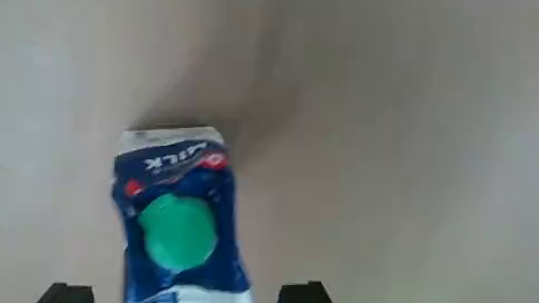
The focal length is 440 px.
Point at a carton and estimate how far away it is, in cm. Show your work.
Position in the image: (152, 291)
Edges: (126, 239), (236, 233)
Size in the image = √((236 − 126)² + (239 − 233)²) = 110 px
Real size ≈ 5.0 cm
Distance = focal length × real size / size in the image = 440 × 5.0 / 110 = 20.0 cm
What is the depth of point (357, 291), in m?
0.440
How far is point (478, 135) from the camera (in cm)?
41.2
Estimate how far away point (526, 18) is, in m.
0.389
